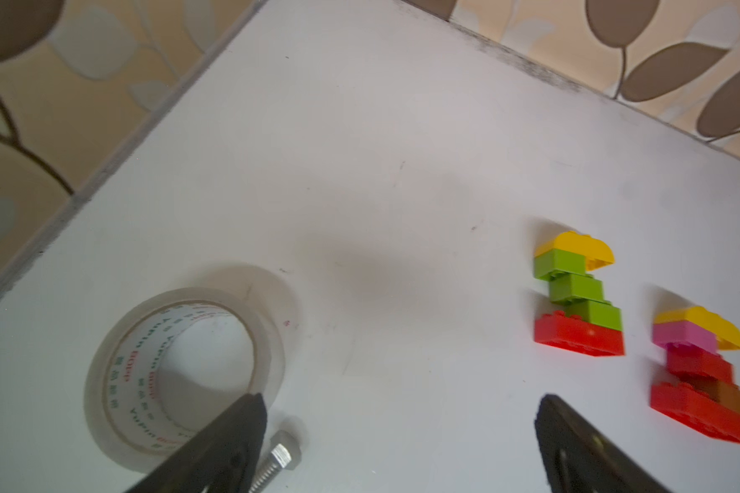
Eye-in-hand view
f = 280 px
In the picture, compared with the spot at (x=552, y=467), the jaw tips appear higher.
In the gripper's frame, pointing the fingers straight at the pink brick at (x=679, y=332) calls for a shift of 260 millimeters right and 93 millimeters down.
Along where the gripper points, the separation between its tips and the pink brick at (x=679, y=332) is 138 millimeters.
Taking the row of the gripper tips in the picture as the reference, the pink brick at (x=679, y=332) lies above it.
